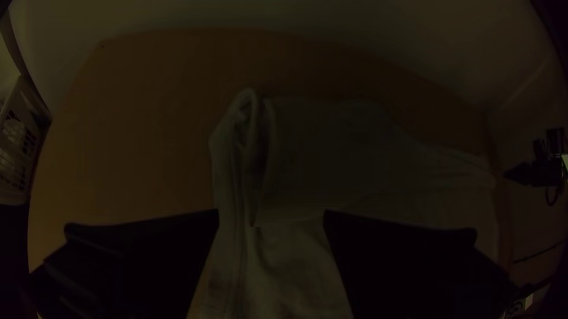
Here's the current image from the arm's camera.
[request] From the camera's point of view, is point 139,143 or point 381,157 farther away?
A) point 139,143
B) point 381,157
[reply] B) point 381,157
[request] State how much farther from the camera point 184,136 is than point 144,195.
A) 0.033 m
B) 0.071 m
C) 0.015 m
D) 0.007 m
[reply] A) 0.033 m
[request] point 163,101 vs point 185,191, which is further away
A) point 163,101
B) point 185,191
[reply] A) point 163,101
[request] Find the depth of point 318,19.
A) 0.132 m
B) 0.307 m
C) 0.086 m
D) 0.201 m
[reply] B) 0.307 m
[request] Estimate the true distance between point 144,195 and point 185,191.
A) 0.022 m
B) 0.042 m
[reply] B) 0.042 m
